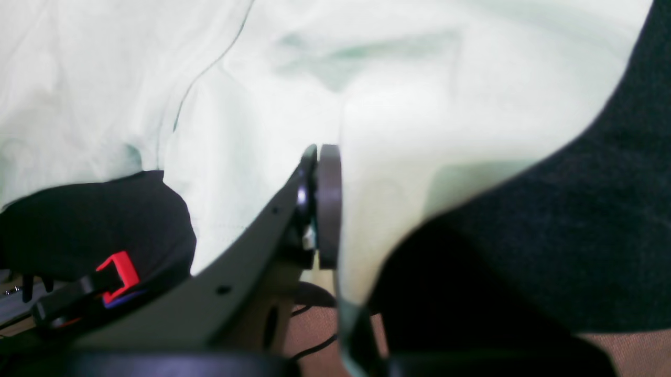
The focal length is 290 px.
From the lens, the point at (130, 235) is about 21 centimetres away.
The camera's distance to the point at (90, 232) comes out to 22 centimetres.
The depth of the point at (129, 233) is 21 centimetres.
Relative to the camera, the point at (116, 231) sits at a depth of 21 centimetres.
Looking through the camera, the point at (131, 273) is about 21 centimetres away.
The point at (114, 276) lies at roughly 21 centimetres from the camera.
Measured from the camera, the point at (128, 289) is 21 centimetres away.
